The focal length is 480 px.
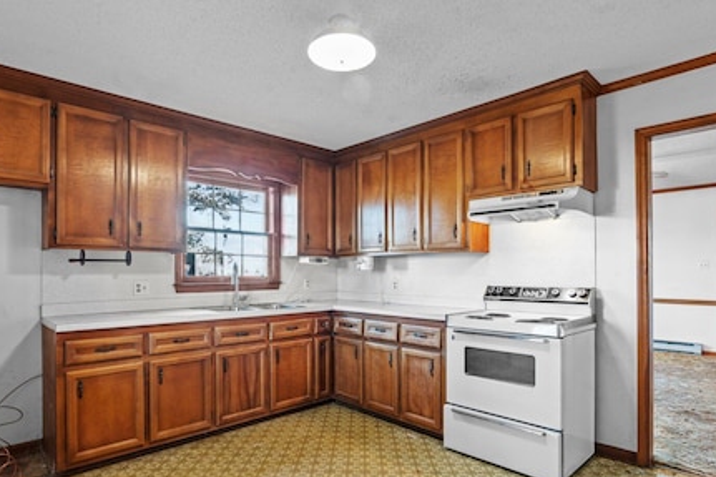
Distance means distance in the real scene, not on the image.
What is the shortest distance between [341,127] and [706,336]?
612cm

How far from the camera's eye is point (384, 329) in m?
3.81

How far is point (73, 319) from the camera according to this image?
3.07m

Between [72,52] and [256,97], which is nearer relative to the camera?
[72,52]

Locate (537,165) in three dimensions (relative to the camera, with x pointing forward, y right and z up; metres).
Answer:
(3.28, 1.22, 0.49)

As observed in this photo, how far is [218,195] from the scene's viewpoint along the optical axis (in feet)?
13.9

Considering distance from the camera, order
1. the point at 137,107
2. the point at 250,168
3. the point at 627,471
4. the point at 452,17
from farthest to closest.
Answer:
the point at 250,168 > the point at 137,107 > the point at 627,471 > the point at 452,17

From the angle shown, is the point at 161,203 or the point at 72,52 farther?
the point at 161,203

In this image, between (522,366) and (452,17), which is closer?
(452,17)

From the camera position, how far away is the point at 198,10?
2312mm

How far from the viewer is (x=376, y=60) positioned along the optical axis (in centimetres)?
284

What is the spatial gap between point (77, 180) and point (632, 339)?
12.4ft

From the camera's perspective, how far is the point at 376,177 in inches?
175

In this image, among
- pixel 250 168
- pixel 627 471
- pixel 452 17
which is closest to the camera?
pixel 452 17

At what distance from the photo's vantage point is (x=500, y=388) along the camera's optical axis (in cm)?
298

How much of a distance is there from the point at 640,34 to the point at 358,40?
1.51m

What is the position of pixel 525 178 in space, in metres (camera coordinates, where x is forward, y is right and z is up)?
(3.35, 1.16, 0.41)

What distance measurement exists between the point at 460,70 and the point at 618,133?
1150 mm

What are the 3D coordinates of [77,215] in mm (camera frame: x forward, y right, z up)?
(3158, -1881, 150)

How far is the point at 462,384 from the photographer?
3175 mm

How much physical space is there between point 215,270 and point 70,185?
1389 millimetres

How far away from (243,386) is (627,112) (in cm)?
330

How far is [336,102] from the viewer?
352 centimetres
